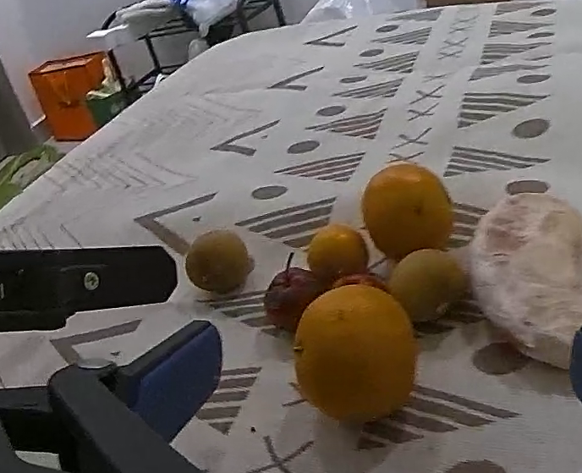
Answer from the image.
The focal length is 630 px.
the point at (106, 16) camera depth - 2289 millimeters
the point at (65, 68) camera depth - 2338 millimeters
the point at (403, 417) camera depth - 196 millimeters
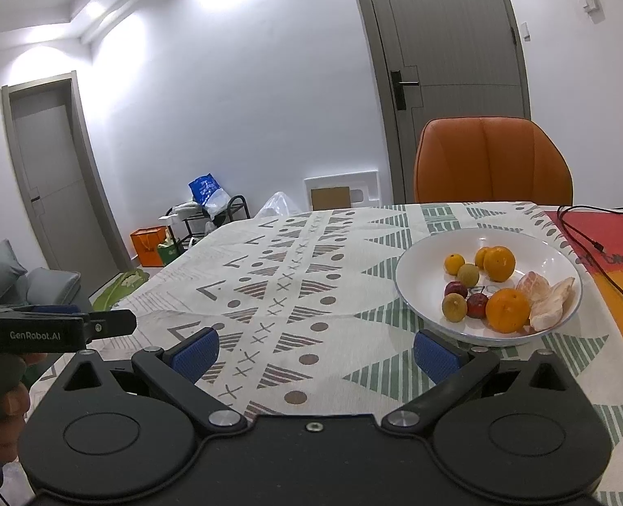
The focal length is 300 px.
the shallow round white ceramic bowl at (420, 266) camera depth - 336 millimeters
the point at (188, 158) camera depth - 2077 millimeters
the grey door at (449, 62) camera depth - 1314 millimeters
